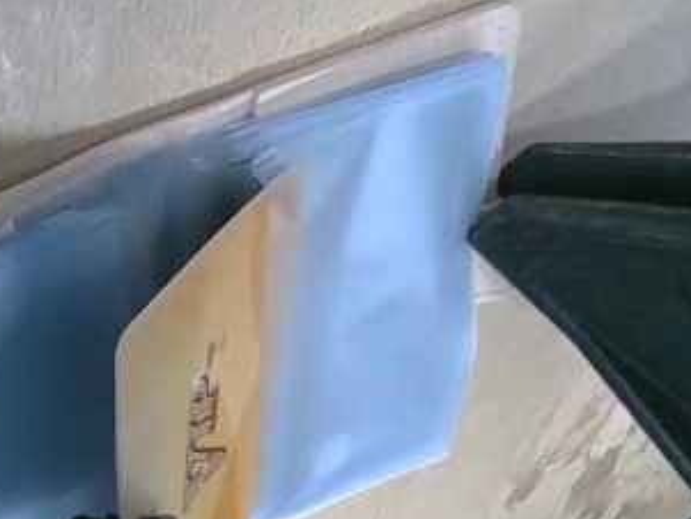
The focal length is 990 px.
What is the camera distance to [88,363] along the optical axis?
5.96 inches

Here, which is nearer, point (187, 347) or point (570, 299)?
point (187, 347)

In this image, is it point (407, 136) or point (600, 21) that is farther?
point (600, 21)

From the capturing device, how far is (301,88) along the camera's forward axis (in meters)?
0.16

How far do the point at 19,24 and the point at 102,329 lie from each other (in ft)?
0.16

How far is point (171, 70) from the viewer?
0.459ft

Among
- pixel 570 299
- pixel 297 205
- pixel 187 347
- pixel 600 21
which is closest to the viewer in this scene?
pixel 187 347

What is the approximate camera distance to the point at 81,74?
13.0 cm

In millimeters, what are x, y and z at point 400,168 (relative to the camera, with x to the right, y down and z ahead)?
(9, -15, 175)

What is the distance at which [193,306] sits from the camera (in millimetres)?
143

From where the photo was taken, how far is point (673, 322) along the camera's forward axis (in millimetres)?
179

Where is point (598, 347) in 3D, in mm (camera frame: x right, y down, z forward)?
(44, 16, 186)

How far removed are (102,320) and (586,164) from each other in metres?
0.10

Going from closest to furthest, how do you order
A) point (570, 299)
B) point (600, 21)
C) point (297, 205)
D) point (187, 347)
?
point (187, 347) → point (297, 205) → point (570, 299) → point (600, 21)

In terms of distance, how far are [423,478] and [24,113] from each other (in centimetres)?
16.4

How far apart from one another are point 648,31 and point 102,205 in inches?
5.20

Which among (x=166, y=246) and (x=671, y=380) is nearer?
(x=166, y=246)

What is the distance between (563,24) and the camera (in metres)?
0.20

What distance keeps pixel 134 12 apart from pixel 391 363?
0.314ft

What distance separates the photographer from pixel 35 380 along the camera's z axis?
0.475ft

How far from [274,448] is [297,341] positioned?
0.083 feet

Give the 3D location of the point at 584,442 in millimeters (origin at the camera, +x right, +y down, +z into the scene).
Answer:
(74, 58, 322)

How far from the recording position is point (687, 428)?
0.615ft
